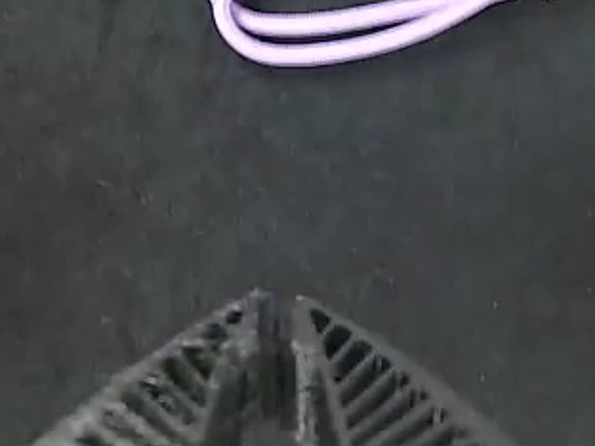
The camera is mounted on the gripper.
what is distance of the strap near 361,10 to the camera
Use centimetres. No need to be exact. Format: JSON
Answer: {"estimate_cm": 24}
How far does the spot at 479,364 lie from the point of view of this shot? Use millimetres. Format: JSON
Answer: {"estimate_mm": 248}
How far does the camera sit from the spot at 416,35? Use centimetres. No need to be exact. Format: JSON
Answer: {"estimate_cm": 24}
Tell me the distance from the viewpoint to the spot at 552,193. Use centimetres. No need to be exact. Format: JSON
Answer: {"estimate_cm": 25}
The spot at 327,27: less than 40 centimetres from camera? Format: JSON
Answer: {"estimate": true}
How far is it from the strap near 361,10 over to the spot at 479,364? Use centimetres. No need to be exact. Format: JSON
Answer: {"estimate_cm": 11}
